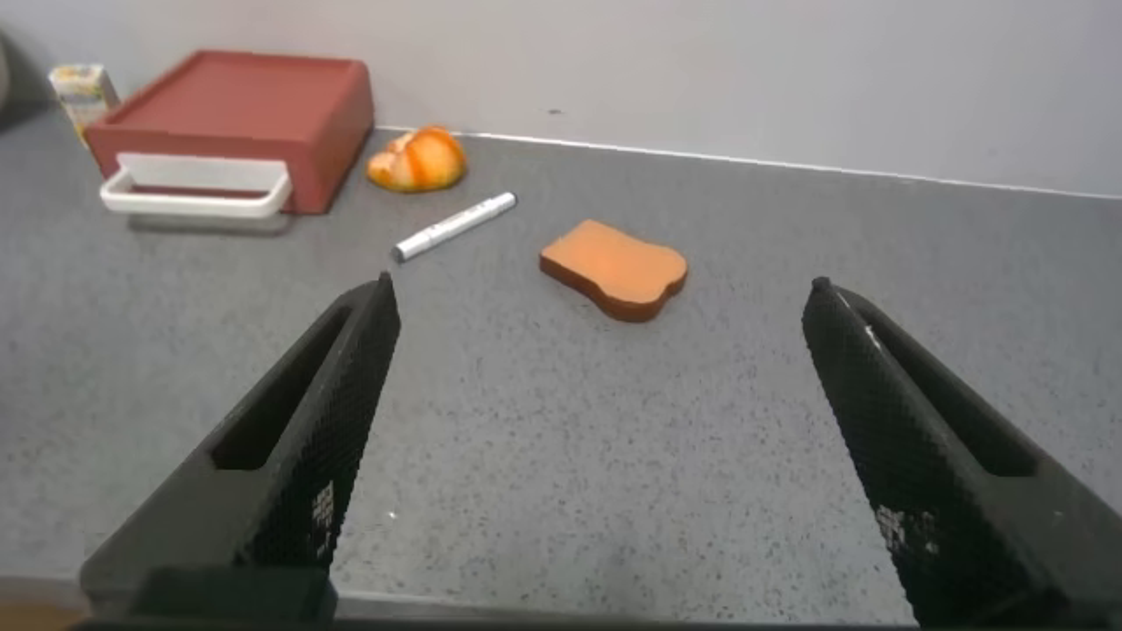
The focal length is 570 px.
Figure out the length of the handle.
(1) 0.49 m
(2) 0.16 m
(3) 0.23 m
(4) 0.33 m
(2) 0.16 m
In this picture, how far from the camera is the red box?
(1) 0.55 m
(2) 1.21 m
(1) 0.55 m
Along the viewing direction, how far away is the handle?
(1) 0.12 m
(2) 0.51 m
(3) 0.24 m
(2) 0.51 m
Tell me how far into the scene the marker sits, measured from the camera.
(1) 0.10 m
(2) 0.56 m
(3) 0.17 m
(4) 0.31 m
(2) 0.56 m
